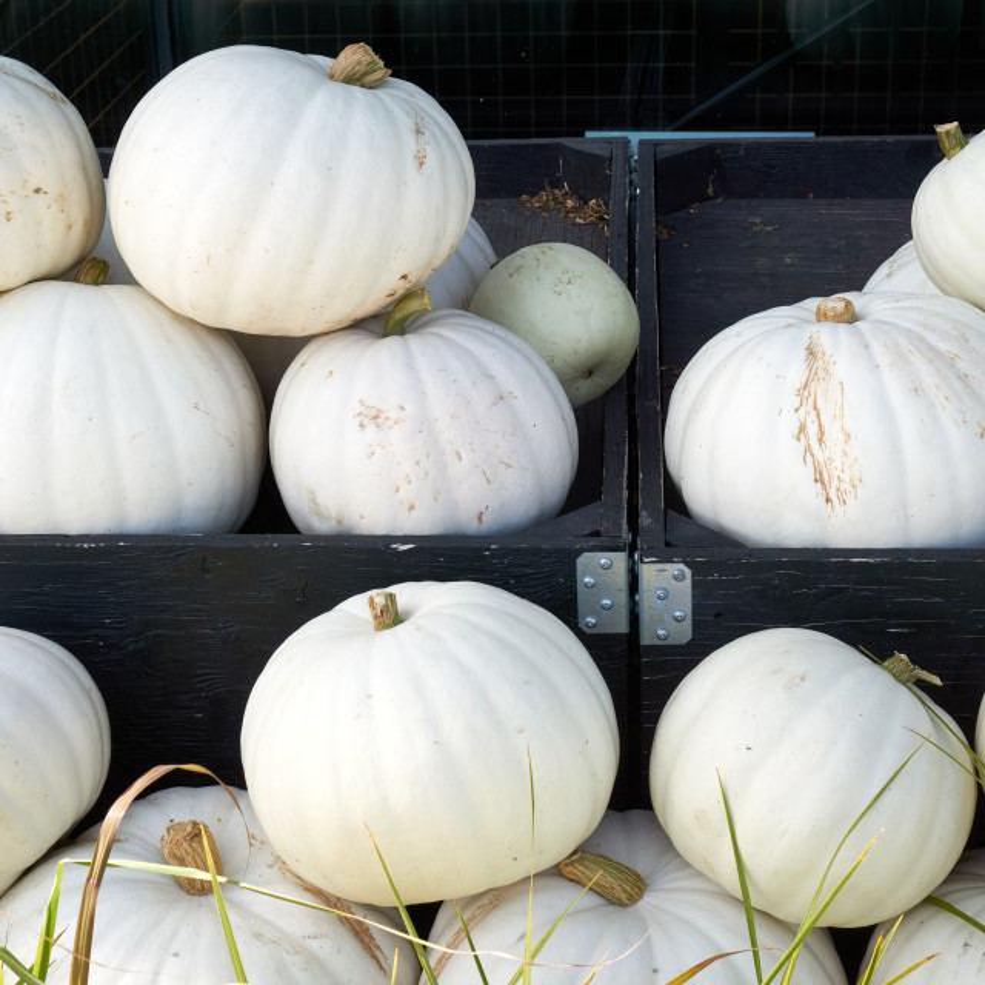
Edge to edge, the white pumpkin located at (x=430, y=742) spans 0.28m.
